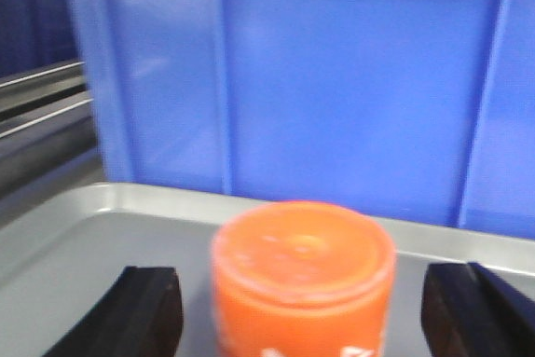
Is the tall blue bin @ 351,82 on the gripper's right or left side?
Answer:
Going by the photo, right.
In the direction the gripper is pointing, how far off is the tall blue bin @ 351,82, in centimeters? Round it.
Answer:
Roughly 14 centimeters.
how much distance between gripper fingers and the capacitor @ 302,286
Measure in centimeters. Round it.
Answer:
It's 2 centimeters.
